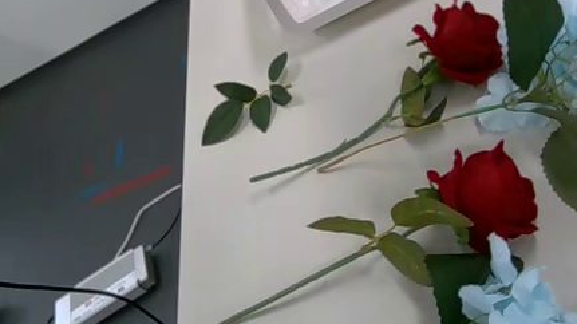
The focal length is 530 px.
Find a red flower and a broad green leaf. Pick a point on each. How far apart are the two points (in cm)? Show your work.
Red flower: at (493, 192), depth ~ 39.2 cm
Broad green leaf: at (533, 16), depth ~ 40.2 cm
Gap across the image ~ 13.8 cm
Depth gap = 40.2 - 39.2 = 1.0 cm
Distance = sqrt(gap across the image**2 + depth gap**2) = sqrt(13.8**2 + 1.0**2) = 13.8 cm
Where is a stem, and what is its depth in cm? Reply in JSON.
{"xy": [475, 111], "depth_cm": 49.6}
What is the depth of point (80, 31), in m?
3.00
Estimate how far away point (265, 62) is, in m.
0.74
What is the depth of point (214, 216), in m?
0.61
